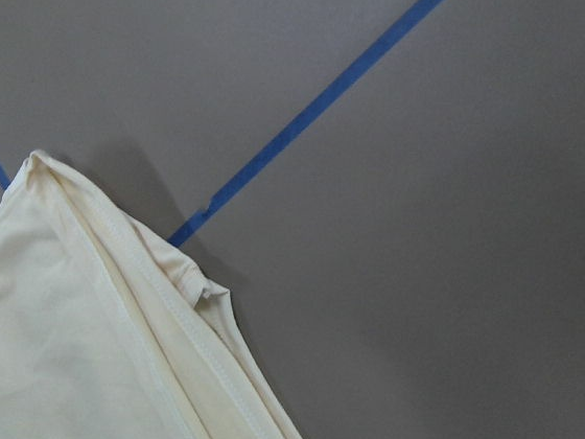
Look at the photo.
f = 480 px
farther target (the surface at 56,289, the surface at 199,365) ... The surface at 56,289.
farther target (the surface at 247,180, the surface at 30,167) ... The surface at 30,167.
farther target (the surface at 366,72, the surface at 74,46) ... The surface at 74,46.
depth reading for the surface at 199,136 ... 0.328 m.
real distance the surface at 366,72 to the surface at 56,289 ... 0.277 m.
